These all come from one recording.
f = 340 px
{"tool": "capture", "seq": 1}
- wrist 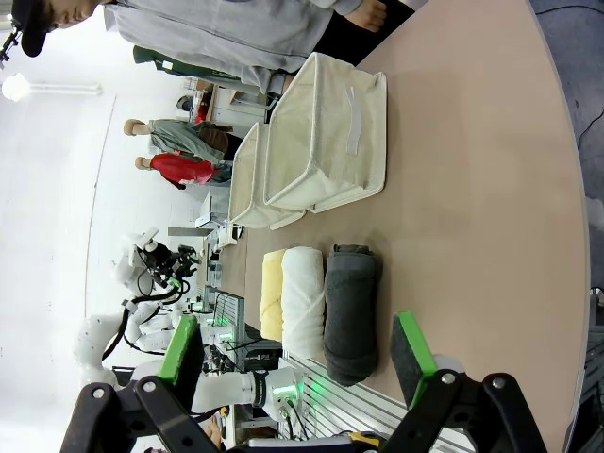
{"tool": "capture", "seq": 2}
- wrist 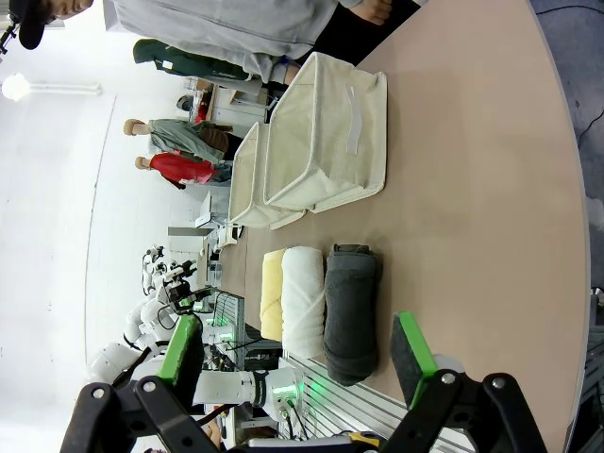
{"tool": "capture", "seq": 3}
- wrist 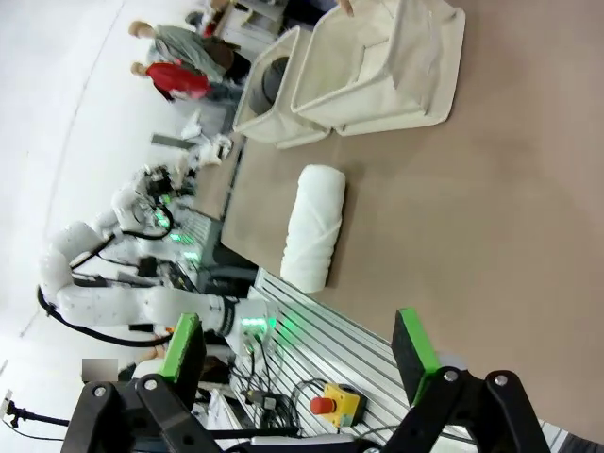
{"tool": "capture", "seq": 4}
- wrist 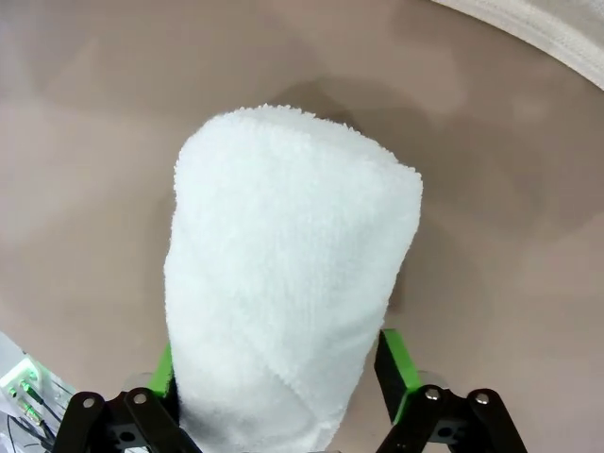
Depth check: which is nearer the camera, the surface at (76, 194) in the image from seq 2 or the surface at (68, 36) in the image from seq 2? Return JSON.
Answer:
{"value": "surface at (68, 36) in the image from seq 2"}
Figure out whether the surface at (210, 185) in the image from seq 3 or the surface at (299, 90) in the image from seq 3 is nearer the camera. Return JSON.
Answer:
{"value": "surface at (299, 90) in the image from seq 3"}
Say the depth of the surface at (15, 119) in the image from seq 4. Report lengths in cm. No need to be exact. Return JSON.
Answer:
{"value_cm": 18}
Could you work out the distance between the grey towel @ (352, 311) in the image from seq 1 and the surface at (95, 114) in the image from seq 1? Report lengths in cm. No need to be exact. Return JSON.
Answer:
{"value_cm": 619}
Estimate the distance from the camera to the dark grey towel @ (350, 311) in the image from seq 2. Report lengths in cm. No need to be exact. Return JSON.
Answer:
{"value_cm": 48}
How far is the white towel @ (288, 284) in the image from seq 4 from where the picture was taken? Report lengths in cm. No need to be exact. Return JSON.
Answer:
{"value_cm": 9}
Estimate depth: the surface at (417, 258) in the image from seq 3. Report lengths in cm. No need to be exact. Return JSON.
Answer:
{"value_cm": 44}
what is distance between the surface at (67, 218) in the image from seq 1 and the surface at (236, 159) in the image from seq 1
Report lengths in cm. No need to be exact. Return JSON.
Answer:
{"value_cm": 502}
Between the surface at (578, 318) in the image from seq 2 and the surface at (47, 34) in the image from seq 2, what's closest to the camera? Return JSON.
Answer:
{"value": "surface at (578, 318) in the image from seq 2"}
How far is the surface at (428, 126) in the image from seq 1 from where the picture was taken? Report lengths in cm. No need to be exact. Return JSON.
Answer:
{"value_cm": 44}
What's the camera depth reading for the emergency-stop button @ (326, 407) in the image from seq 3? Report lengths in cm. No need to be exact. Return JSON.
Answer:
{"value_cm": 61}
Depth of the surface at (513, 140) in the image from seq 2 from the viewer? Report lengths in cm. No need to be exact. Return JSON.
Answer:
{"value_cm": 31}
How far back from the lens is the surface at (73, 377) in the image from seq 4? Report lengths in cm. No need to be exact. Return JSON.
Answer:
{"value_cm": 24}
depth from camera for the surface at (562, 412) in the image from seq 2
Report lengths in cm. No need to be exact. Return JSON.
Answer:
{"value_cm": 21}
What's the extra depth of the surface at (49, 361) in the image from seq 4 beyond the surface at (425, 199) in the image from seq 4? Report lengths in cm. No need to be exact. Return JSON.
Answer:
{"value_cm": 10}
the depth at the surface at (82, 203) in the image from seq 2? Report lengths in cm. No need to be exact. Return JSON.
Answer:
{"value_cm": 473}
